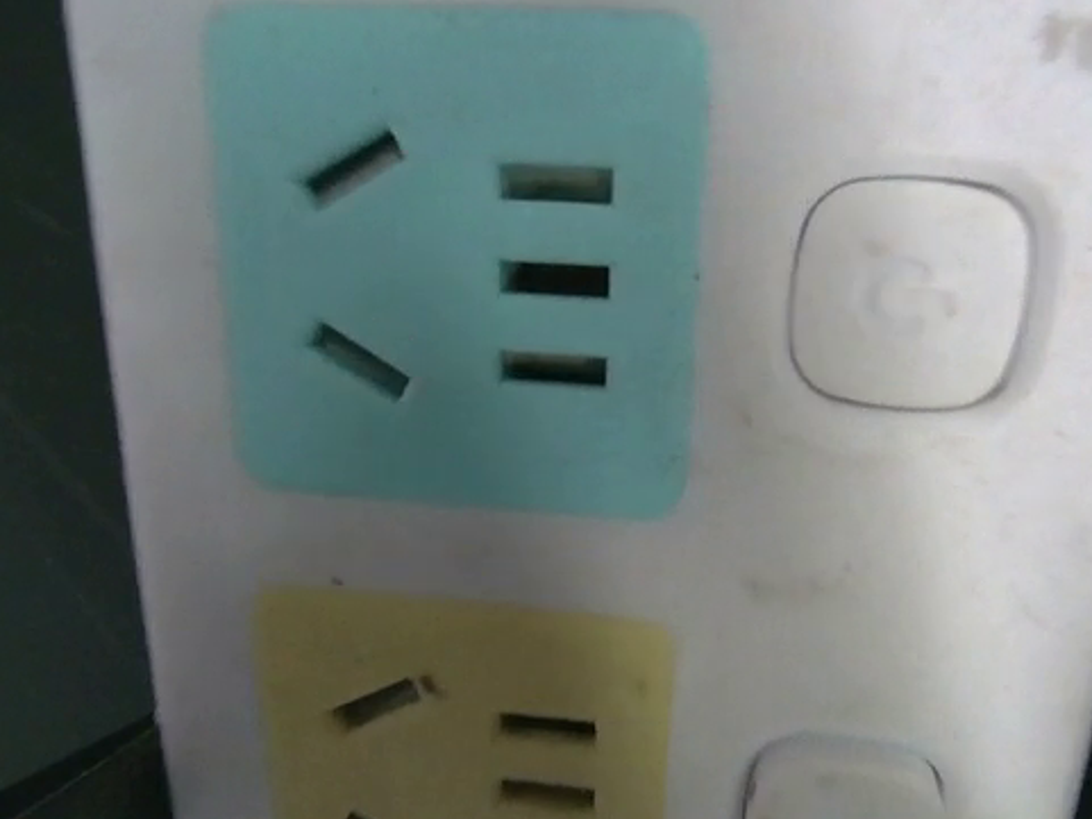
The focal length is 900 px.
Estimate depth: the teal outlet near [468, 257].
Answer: 0.062 meters
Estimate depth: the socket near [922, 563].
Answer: 0.065 meters
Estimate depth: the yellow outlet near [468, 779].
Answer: 0.075 meters
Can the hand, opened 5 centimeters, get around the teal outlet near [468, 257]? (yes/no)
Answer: yes
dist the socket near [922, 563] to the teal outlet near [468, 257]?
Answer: 0.039 meters
